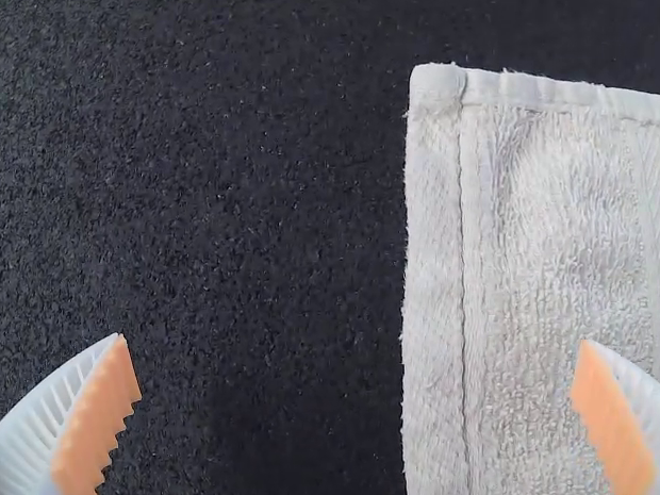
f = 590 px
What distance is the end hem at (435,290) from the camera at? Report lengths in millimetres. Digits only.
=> 132
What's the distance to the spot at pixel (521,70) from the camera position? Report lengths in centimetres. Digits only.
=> 14.6
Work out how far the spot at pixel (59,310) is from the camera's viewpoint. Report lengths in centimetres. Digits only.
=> 13.4
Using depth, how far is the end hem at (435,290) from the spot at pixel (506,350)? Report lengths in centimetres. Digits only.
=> 2.2
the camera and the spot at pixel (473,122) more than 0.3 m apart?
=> No.
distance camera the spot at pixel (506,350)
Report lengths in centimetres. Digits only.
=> 12.9
